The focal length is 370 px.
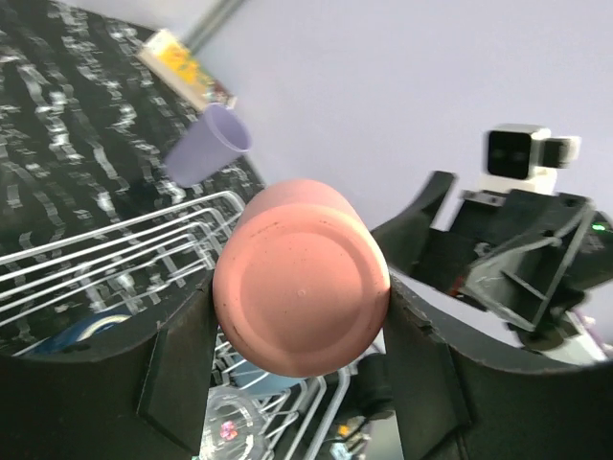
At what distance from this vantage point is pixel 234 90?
0.87 m

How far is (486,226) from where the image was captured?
0.31m

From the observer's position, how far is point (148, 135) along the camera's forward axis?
60.5 centimetres

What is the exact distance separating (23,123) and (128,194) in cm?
14.1

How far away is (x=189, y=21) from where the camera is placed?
81.7cm

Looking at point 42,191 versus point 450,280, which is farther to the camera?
point 42,191

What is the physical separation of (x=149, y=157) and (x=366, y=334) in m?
0.55

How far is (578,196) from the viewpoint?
0.859 ft

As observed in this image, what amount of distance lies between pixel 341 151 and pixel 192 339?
0.76 meters

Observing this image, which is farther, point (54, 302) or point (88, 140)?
point (88, 140)

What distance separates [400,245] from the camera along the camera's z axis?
0.991 feet

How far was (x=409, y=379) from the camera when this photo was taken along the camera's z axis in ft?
0.35

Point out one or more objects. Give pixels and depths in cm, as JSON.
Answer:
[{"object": "lavender cup", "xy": [206, 144], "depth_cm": 53.9}]

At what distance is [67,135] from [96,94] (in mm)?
110

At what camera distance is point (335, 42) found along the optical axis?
760mm

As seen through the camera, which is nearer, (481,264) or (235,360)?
(481,264)

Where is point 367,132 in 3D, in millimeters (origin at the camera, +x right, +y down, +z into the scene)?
(126, -213, 790)

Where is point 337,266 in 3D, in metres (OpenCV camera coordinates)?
(0.010, 0.011, 0.123)
